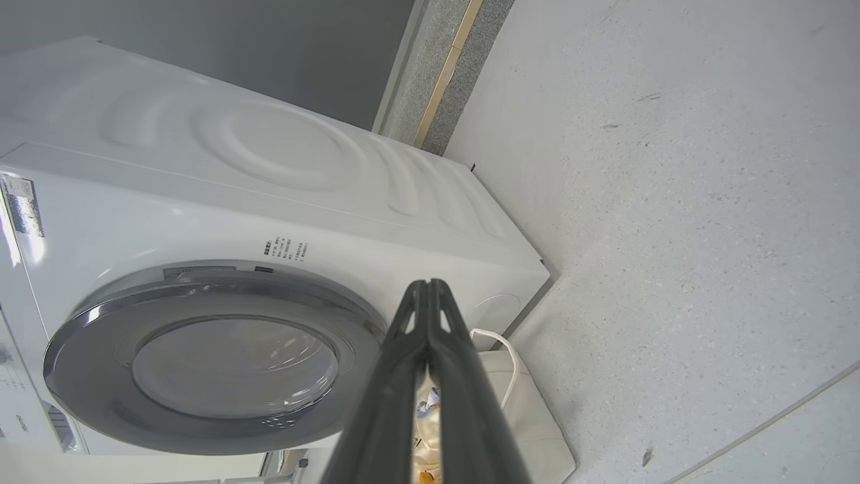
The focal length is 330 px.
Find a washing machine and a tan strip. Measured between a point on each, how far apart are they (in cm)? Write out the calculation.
Washing machine: pixel (228, 226), depth ≈ 37.8 cm
Tan strip: pixel (467, 22), depth ≈ 89.0 cm
Offset in the image plane ≈ 66.8 cm
Depth offset = 89.0 − 37.8 = 51.2 cm
Distance = √(offset in the image plane² + depth offset²) = √(66.8² + 51.2²) = 84.2 cm
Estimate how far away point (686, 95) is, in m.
0.459
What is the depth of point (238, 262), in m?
0.405
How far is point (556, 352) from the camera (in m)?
0.569
